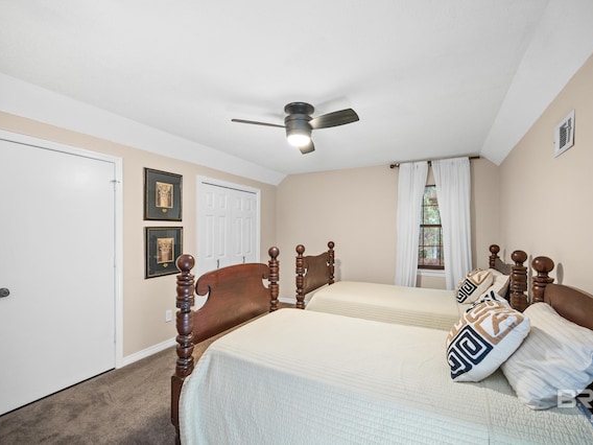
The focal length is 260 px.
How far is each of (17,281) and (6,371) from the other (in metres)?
0.66

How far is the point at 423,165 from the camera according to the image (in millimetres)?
3693

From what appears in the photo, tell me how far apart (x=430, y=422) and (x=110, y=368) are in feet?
9.64

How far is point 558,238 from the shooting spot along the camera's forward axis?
1642 mm

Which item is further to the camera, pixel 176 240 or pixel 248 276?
pixel 176 240

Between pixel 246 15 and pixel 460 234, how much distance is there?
3466 millimetres

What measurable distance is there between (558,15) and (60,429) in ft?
12.3

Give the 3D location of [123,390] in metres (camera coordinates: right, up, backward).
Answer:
(-1.48, -1.44, -2.34)

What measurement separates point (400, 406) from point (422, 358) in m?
0.42

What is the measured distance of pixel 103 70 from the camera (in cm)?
181

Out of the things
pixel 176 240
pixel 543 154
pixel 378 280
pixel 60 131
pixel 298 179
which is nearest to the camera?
pixel 543 154

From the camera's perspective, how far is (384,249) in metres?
4.04

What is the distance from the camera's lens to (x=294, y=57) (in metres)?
1.59

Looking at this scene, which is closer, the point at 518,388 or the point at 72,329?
the point at 518,388

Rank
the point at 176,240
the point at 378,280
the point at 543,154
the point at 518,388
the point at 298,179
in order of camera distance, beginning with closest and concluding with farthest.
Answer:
the point at 518,388, the point at 543,154, the point at 176,240, the point at 378,280, the point at 298,179

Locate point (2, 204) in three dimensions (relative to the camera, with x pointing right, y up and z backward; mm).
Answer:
(-2157, 134, -2053)

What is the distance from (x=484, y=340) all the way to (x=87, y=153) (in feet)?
10.8

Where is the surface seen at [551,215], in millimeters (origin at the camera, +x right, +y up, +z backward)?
(1758, 46, -1736)

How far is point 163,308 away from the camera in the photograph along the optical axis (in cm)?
317

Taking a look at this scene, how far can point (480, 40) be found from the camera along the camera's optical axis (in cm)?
138

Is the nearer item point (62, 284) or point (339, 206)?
point (62, 284)

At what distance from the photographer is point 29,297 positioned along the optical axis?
220cm

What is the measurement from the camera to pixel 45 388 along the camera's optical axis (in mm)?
2256
